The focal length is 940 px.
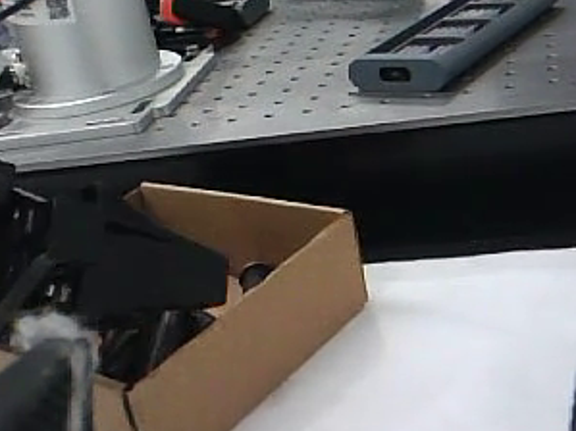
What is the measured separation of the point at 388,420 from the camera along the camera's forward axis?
381mm

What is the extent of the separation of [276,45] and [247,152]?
20.9cm

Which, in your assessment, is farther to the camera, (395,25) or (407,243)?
(395,25)

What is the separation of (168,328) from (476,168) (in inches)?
7.88

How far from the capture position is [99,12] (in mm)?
622

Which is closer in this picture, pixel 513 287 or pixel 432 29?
pixel 513 287

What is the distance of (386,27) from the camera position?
28.38 inches

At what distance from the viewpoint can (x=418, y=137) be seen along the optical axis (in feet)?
1.72

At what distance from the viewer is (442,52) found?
0.56m

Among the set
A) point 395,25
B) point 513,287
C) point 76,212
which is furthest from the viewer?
point 395,25

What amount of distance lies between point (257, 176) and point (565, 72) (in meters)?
0.19

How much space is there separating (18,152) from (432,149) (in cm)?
26.6

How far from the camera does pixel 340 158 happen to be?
54.0cm

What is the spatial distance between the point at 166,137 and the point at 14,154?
102 mm

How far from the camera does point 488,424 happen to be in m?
0.37

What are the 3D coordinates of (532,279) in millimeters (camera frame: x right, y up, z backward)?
(118, -31, -453)

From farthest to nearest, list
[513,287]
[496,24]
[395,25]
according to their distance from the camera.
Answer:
1. [395,25]
2. [496,24]
3. [513,287]

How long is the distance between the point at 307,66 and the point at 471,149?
183mm

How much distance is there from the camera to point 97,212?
34.3 cm

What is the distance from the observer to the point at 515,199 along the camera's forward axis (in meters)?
0.53

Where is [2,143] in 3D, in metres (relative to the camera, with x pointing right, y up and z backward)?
(-0.185, 0.047, -0.620)

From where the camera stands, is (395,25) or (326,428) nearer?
(326,428)

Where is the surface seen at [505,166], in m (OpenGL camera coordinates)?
(0.121, 0.027, -0.519)
